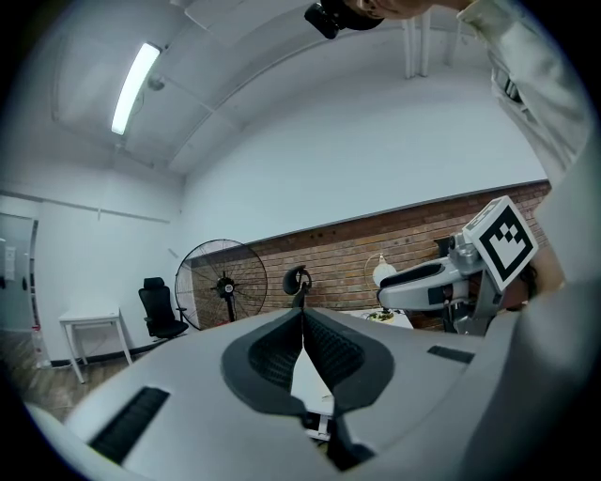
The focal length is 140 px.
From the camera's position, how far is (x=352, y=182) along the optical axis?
93.7 centimetres

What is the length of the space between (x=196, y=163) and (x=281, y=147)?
1.909m

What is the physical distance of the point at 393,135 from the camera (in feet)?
2.646

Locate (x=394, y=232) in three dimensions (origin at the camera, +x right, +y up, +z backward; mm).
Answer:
(671, 53, -924)

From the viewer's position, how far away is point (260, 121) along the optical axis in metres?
1.387

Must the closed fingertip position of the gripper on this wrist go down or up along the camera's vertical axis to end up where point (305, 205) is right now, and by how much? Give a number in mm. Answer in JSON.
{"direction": "up", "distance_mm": 324}

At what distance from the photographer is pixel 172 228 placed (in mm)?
1944

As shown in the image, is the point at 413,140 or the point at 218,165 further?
the point at 218,165

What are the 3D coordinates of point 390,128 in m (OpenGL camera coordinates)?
(0.671, 0.861, -0.815)

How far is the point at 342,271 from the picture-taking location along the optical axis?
1071mm

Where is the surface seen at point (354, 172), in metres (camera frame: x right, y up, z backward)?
(0.373, 0.489, -0.932)

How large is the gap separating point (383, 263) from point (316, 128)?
123.1 centimetres

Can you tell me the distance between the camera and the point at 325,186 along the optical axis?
3.346 feet

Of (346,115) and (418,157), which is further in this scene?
(346,115)

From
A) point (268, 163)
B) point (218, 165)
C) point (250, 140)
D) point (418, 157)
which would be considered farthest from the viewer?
point (218, 165)

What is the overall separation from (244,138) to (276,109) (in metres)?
0.529

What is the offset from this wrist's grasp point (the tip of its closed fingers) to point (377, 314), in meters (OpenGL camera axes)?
(0.468, -0.420, -0.664)

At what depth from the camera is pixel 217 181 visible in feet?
5.384

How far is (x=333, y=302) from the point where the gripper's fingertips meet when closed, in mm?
1093

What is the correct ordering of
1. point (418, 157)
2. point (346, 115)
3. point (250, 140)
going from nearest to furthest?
point (418, 157), point (346, 115), point (250, 140)

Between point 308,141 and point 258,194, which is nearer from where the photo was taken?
point 308,141

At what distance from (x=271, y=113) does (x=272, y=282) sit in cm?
192.2

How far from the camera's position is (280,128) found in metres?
1.246

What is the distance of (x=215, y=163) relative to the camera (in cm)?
171.2

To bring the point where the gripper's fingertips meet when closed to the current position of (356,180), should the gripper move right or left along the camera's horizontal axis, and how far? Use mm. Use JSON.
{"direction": "right", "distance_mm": 372}

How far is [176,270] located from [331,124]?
2.987 meters

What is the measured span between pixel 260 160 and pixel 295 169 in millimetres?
475
